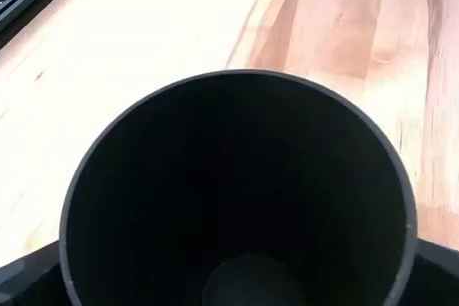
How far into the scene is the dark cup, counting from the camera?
15 cm

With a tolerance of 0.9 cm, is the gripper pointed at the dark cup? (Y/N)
N

